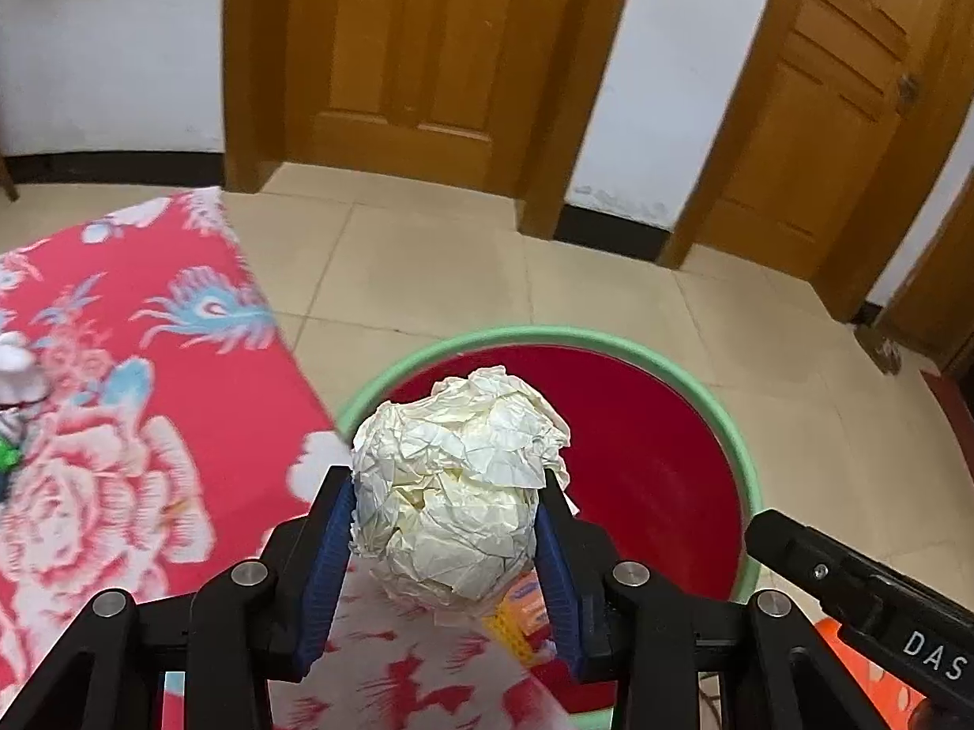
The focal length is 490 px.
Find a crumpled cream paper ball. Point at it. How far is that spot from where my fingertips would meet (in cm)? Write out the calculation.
Where the fingertips would meet: at (444, 481), depth ≈ 13.1 cm
Crumpled cream paper ball: at (456, 486), depth ≈ 9.7 cm
Ahead = object depth − fingertip depth = 9.7 − 13.1 = -3.4 cm
Right of the fingertips ≈ 0.3 cm
Down from the fingertips ≈ -0.8 cm
Total distance = √(ahead² + right² + down²) = √((-3.4)² + 0.3² + (-0.8)²) = 3.5 cm
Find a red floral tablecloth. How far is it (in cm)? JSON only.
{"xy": [86, 539], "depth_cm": 14.8}
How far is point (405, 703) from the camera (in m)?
0.136
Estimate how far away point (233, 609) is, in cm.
6.3
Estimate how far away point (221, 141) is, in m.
1.220
